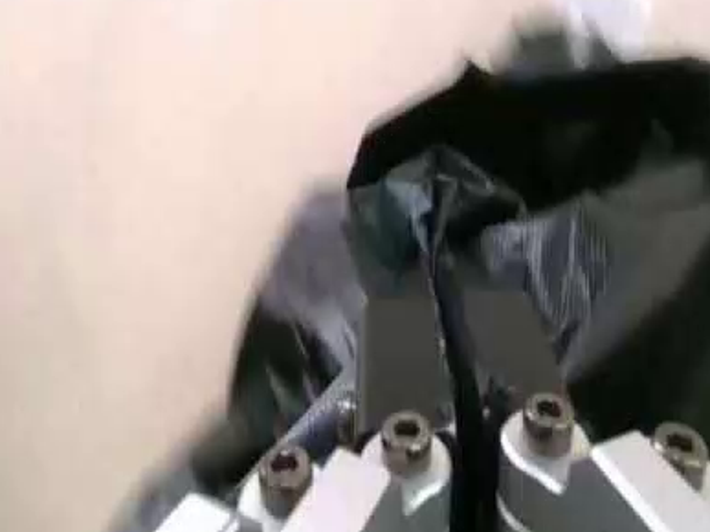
<question>depth of the spot at (233, 30)
(Unit: cm) Use a full sentence.</question>
<answer>The distance from the camera to the spot at (233, 30) is 45.1 cm.</answer>
<question>Tell me if the spot at (206, 325) is nearer to the camera than 100 cm. Write 1 for yes and 0 for no.</question>
<answer>1</answer>
<question>depth of the spot at (189, 432)
(Unit: cm) Use a full sentence.</question>
<answer>The z-distance from the camera to the spot at (189, 432) is 50.2 cm.</answer>
